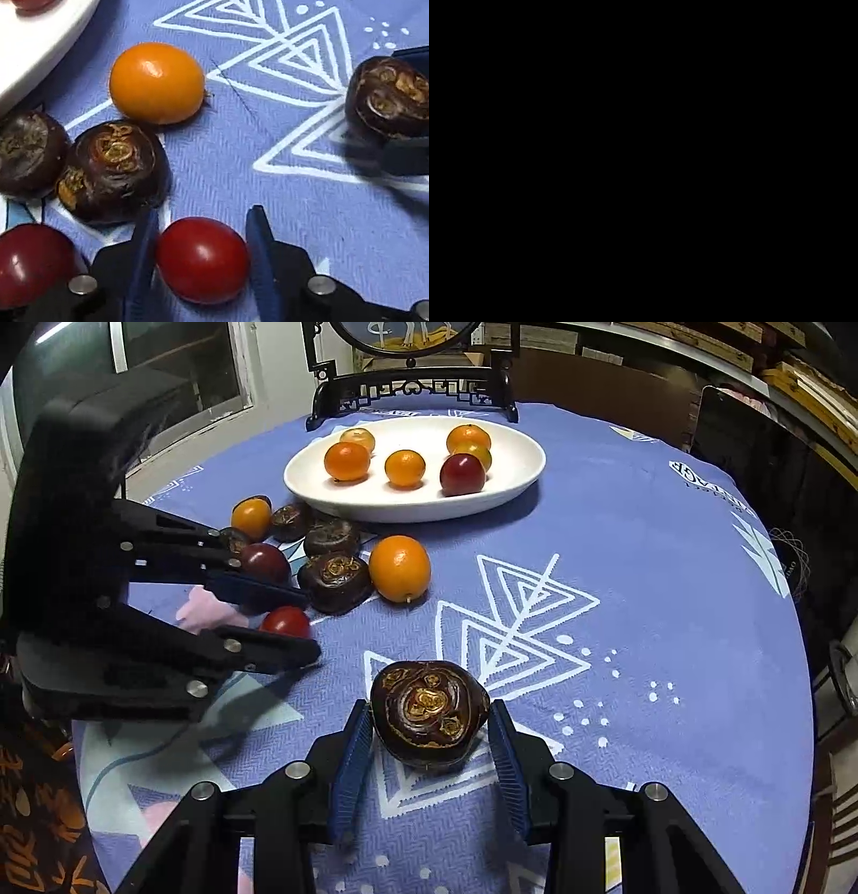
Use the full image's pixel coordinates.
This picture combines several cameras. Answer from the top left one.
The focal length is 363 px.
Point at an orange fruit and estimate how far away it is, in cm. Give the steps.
Position in the image: (157, 84)
Endpoints: (111, 69), (204, 97)
Apparent span = sqrt((204 - 111)^2 + (97 - 69)^2) = 97 px
Physical span ≈ 4.0 cm
Depth = focal length * physical span / apparent span = 363 * 4.0 / 97 = 15.0 cm
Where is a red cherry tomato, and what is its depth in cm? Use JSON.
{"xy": [202, 259], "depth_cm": 10.6}
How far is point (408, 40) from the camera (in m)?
0.18
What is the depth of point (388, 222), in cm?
12.8
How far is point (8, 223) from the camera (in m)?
0.14
